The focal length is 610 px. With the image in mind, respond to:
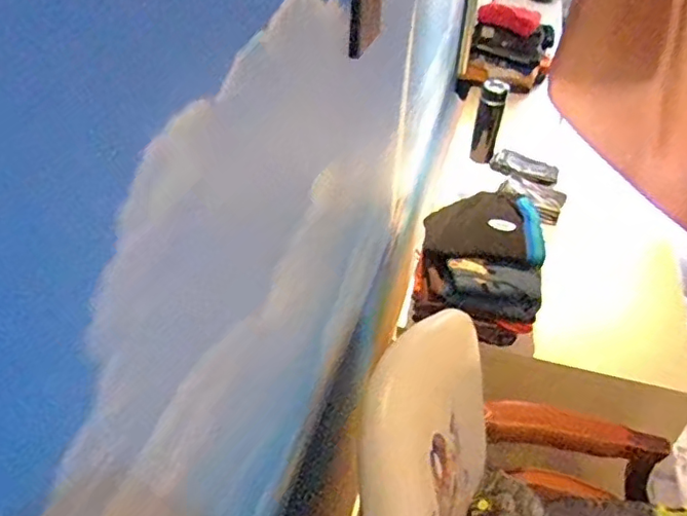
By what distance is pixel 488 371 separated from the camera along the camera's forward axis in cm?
120.4

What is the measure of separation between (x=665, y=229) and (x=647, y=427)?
4.296 ft

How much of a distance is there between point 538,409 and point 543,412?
0.037ft

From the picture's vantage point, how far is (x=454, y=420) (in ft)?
2.92

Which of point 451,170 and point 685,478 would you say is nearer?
point 451,170

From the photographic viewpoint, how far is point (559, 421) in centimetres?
108.0

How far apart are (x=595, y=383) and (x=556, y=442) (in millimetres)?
168

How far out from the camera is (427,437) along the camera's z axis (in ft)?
2.67

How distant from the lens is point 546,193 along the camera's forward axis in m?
1.50

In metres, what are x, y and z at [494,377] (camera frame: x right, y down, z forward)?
(0.301, 0.237, 1.202)

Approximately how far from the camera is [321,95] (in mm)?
1108

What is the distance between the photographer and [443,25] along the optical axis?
4.332 ft

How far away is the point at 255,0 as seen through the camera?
839 mm

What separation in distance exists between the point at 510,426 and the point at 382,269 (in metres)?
0.38

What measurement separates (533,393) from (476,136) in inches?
27.14

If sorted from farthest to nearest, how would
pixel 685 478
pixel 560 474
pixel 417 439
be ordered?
1. pixel 685 478
2. pixel 560 474
3. pixel 417 439

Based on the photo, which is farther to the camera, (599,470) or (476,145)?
(476,145)

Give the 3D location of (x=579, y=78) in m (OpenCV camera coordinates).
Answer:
(0.560, -0.425, 1.420)

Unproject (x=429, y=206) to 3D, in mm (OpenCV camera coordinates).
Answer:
(215, -129, 1511)

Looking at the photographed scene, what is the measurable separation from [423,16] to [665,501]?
1.56 m

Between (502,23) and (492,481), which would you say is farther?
(502,23)

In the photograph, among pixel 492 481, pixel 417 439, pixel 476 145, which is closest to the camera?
pixel 417 439

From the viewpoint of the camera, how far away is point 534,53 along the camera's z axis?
190.9cm
